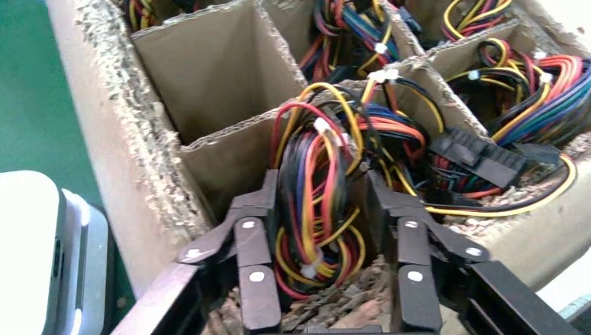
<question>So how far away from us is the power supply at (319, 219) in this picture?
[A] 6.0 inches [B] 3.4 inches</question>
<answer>[A]</answer>
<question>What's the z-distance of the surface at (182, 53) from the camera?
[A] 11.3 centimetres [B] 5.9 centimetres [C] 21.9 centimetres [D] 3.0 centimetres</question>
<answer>[C]</answer>
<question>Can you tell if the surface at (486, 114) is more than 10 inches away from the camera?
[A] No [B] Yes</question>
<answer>[A]</answer>
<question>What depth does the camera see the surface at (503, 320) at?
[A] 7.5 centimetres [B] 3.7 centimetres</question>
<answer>[A]</answer>
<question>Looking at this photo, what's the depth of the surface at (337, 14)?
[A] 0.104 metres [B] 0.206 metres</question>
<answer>[B]</answer>
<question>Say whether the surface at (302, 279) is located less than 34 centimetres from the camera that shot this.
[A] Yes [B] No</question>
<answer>[A]</answer>
